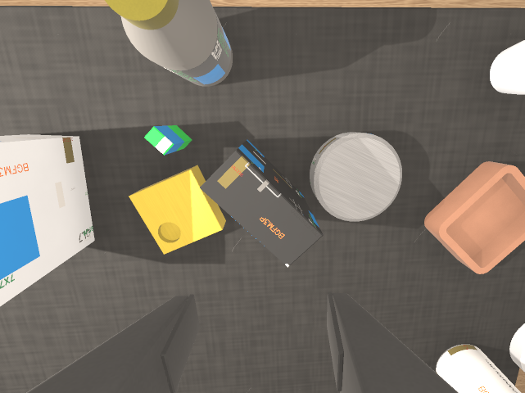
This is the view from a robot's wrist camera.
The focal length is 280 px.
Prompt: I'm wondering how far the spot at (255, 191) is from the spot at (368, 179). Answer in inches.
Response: 5.0

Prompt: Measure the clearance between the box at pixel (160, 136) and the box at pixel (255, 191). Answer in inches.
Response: 1.5

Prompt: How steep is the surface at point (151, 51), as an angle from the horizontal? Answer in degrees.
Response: 66

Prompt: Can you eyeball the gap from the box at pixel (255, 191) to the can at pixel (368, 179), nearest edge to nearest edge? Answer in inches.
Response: 0.4

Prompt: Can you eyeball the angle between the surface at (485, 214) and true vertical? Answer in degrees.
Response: 90

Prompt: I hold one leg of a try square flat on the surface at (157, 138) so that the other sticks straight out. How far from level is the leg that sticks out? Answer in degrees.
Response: 89

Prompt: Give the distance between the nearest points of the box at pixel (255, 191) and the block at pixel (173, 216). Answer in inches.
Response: 1.0

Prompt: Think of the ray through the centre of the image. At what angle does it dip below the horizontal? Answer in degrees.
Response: 75

